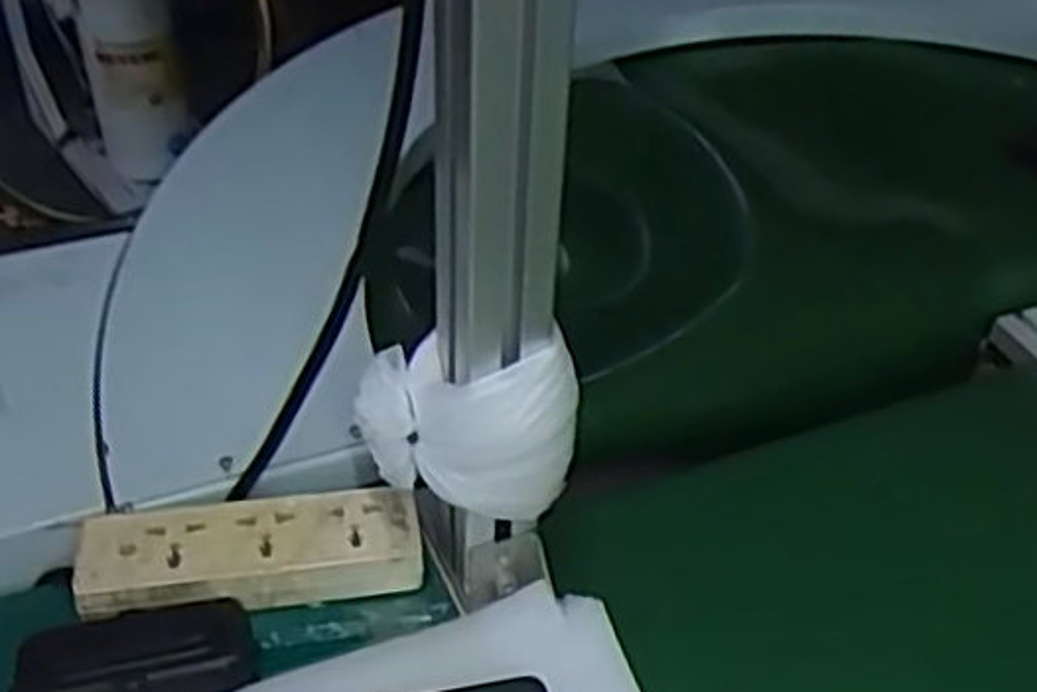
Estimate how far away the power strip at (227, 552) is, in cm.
61.3
